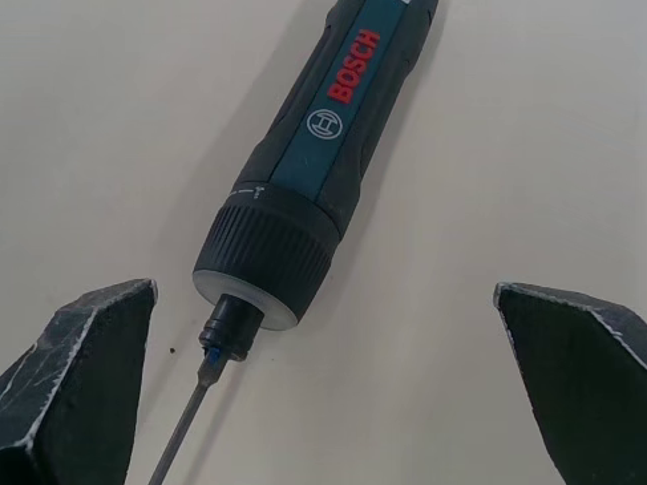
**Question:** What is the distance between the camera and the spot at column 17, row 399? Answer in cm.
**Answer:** 5.9

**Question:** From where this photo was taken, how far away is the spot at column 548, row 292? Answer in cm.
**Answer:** 9.0

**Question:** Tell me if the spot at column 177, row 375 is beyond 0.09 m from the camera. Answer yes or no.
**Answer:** yes

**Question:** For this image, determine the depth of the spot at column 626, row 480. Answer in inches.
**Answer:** 2.8

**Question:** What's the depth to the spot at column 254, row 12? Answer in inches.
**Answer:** 8.4

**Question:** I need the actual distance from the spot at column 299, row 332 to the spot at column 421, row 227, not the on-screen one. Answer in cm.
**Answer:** 5.4

